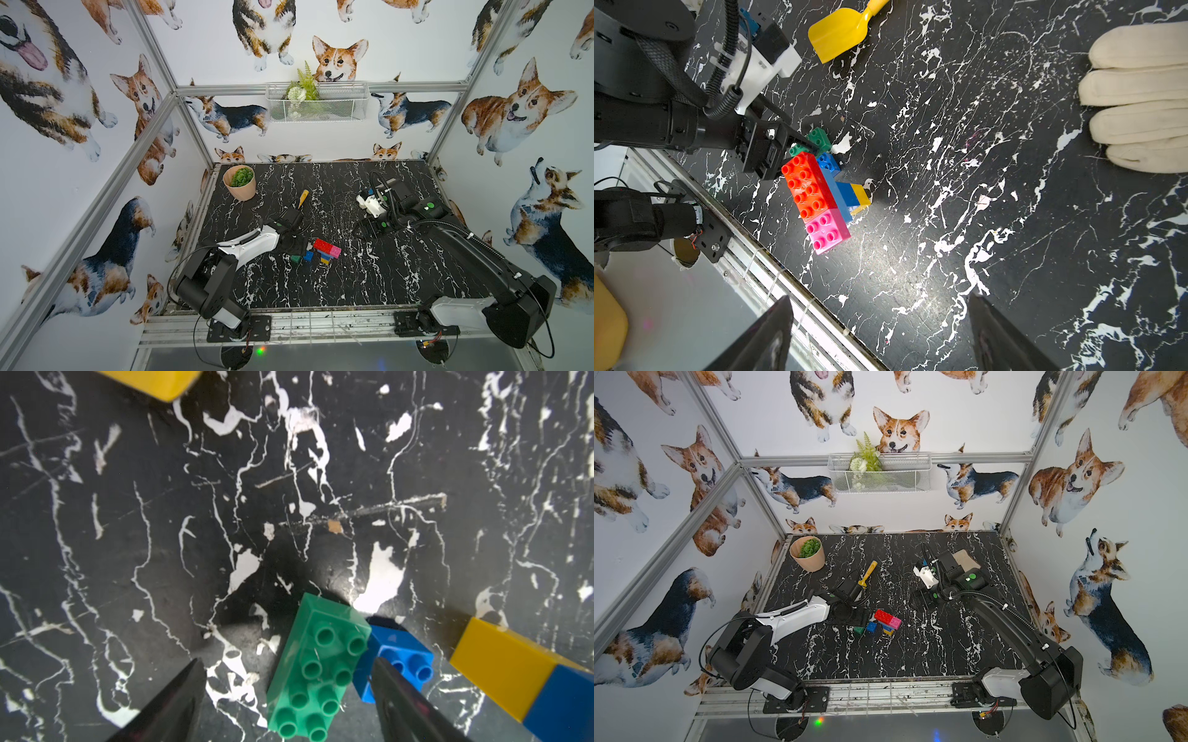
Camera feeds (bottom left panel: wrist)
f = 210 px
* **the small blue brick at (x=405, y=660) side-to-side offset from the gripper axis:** 5.7 centimeters right
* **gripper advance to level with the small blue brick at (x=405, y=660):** 0.7 centimeters
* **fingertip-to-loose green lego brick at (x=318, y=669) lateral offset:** 1.2 centimeters right
